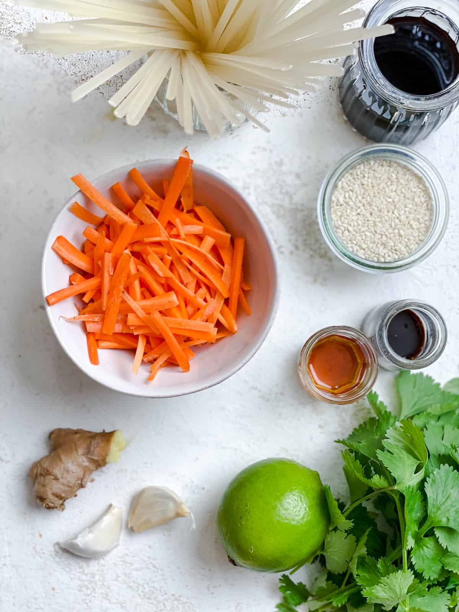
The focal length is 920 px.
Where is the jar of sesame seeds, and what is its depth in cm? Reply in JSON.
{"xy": [384, 209], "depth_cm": 53.6}
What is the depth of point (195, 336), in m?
0.491
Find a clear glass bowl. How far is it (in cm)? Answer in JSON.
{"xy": [414, 166], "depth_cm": 53.6}
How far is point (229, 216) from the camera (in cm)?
50.6
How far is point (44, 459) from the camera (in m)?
0.537
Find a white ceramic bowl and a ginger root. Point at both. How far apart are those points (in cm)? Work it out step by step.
White ceramic bowl: at (205, 356), depth ≈ 50.8 cm
Ginger root: at (72, 463), depth ≈ 53.1 cm
Offset in the image plane ≈ 9.9 cm
Depth offset = 53.1 - 50.8 = 2.3 cm
Total distance = √(offset in the image plane² + depth offset²) = √(9.9² + 2.3²) = 10.2 cm
